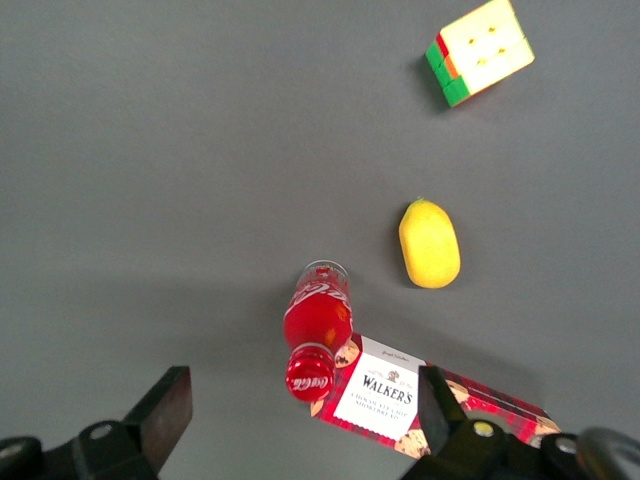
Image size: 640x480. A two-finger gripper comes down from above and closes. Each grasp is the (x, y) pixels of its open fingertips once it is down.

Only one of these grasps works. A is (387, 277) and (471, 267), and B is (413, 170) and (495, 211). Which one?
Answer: A

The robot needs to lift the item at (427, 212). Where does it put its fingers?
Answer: [[389, 249], [459, 234]]

